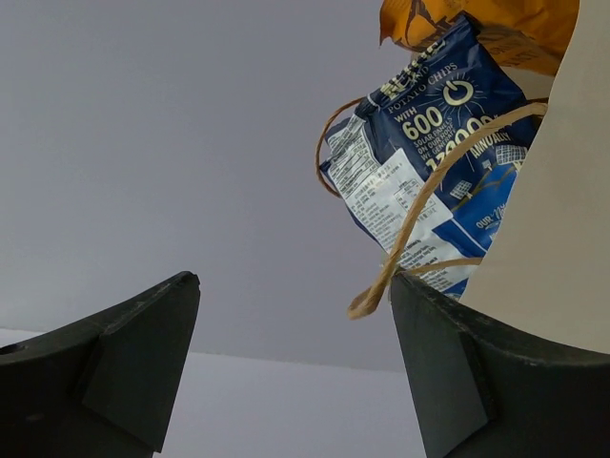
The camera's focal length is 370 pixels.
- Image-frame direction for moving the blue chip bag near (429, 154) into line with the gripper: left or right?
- Left.
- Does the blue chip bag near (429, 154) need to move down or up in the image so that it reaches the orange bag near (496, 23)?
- Up.
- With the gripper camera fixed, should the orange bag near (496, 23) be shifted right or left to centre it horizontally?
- Left.
